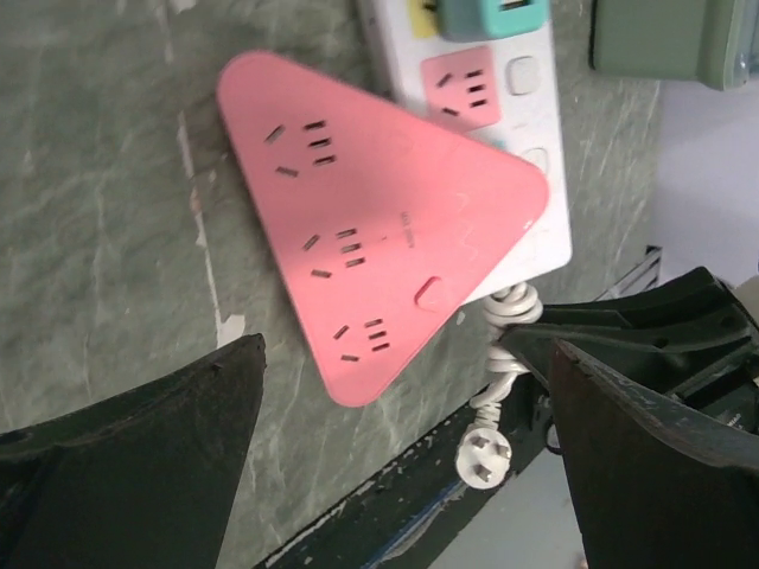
The lateral shift required before the jaws line up with the plug at [485, 449] is 0.038m to the right.
In the pointing direction, the distance still to close between the jaws and the plug at [485, 449] is 0.027m.
